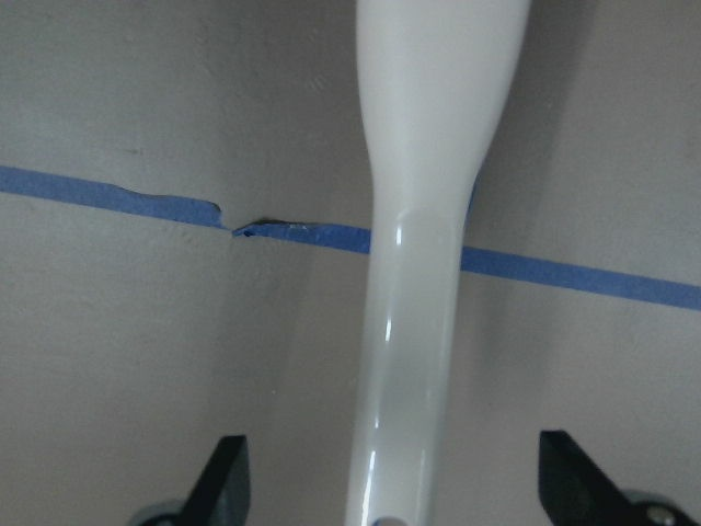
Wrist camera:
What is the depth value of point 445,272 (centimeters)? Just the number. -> 12.4
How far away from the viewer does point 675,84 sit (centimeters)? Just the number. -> 16.4
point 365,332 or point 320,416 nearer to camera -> point 365,332
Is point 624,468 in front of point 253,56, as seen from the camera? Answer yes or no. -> No
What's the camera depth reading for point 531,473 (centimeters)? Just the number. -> 23.7
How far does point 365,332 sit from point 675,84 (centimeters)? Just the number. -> 13.1
